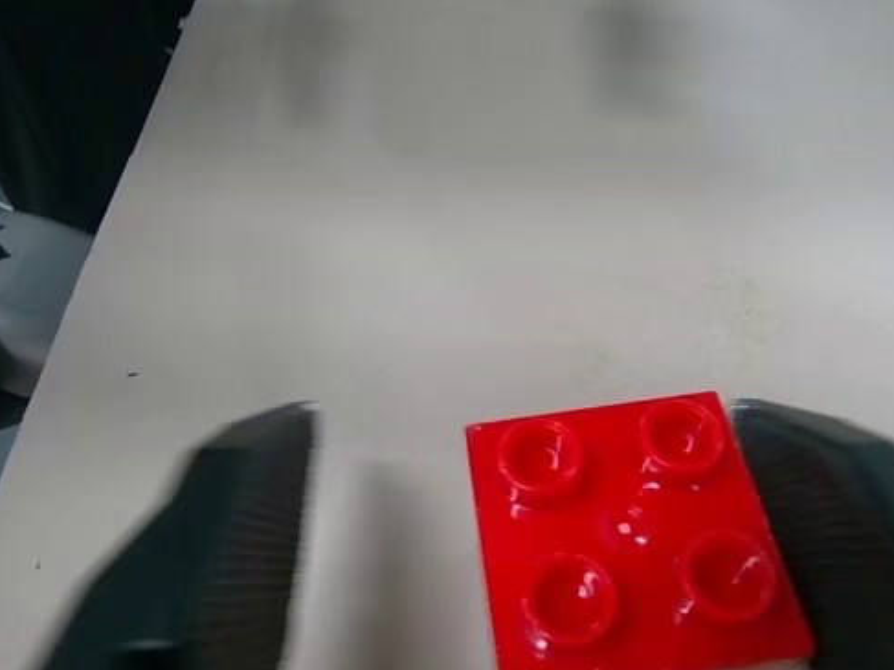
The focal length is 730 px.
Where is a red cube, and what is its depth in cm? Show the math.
Pixel: (647, 615)
Opposite edges: (488, 588), (778, 549)
Apparent size = √((778 − 488)² + (588 − 549)²) = 293 px
Physical size ≈ 3.3 cm
Depth = focal length × physical size / apparent size = 730 × 3.3 / 293 = 8.2 cm
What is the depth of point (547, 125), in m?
0.176
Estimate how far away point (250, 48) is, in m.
0.207
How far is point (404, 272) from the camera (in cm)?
14.9
